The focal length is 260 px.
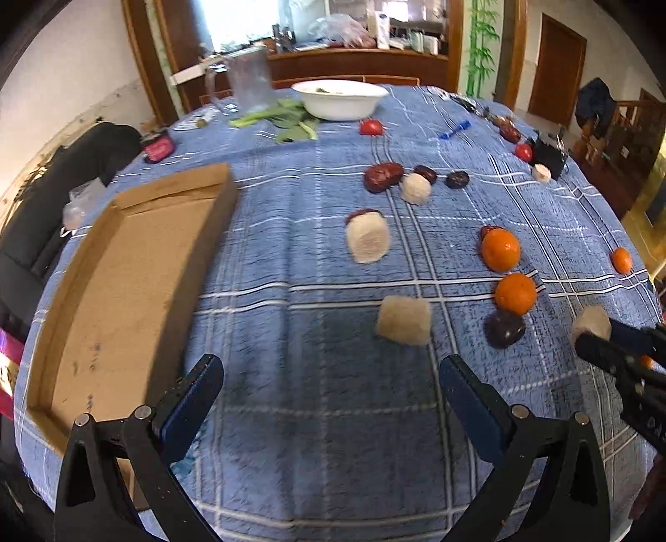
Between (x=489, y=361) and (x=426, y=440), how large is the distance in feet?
0.22

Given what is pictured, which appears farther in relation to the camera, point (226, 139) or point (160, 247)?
point (226, 139)

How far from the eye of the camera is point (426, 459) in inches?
4.38

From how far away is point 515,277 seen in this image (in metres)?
0.15

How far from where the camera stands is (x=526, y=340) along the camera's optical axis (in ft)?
0.47

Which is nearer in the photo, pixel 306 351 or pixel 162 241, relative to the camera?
pixel 306 351

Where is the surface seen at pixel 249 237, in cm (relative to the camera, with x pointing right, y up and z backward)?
(-7.3, 3.9, -21.7)

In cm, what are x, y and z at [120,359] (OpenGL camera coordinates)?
(-17.7, -6.5, -15.2)

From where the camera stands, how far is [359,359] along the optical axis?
15.1 centimetres

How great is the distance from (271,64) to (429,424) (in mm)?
1106

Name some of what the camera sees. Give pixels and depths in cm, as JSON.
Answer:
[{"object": "blue plaid tabletop", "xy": [333, 437], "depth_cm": 12.5}, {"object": "cardboard box", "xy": [124, 283], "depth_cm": 19.8}]

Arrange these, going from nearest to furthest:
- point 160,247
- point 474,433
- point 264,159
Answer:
point 474,433 < point 160,247 < point 264,159

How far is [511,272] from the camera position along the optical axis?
0.18m

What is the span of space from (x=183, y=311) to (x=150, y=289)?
70 millimetres

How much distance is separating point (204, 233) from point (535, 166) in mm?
415

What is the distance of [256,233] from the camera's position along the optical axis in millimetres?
218

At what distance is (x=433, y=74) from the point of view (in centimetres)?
65.0

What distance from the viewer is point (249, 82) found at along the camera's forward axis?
336 millimetres
